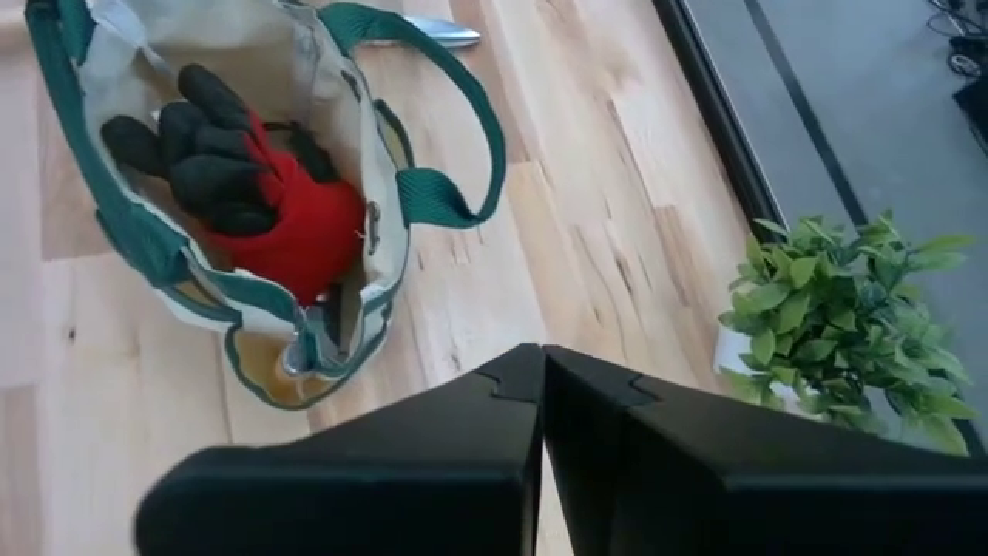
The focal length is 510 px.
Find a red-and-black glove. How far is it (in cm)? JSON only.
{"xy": [283, 221], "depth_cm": 26.3}
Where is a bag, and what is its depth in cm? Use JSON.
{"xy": [275, 45], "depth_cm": 27.8}
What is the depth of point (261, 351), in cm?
23.9
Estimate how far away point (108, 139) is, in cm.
22.5
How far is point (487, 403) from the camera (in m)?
0.06
